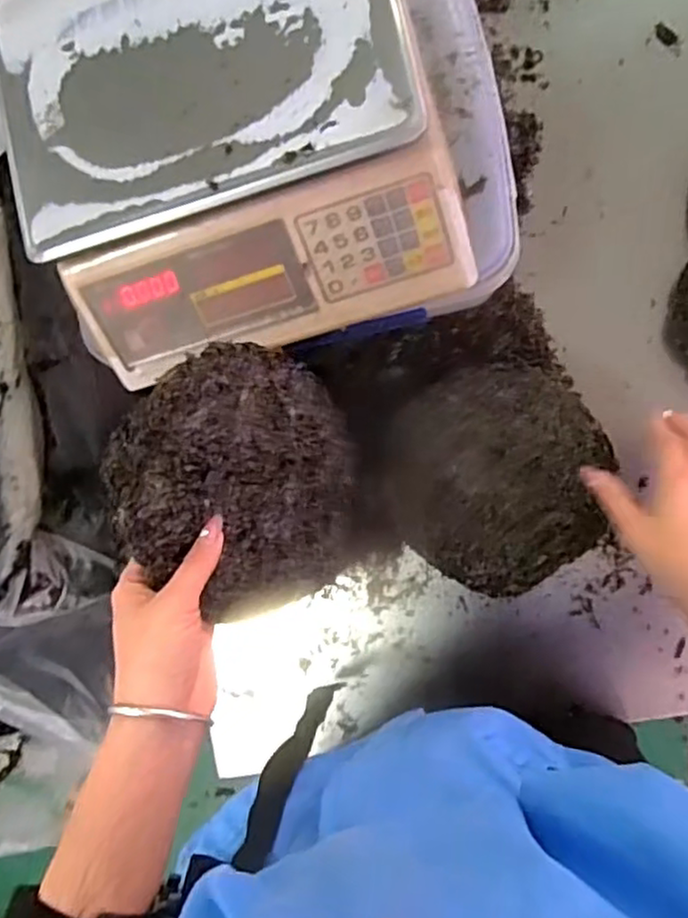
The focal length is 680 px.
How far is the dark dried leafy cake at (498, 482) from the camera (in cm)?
60.4
